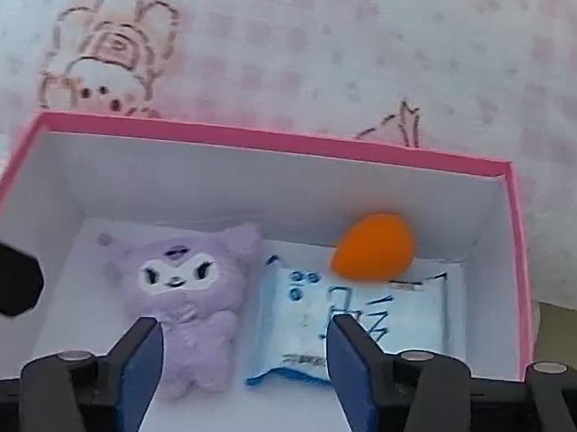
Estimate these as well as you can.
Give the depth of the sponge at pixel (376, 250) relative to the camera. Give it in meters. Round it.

0.35 m.

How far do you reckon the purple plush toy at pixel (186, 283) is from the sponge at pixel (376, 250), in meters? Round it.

0.11 m.

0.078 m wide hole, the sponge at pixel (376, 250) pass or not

Yes.

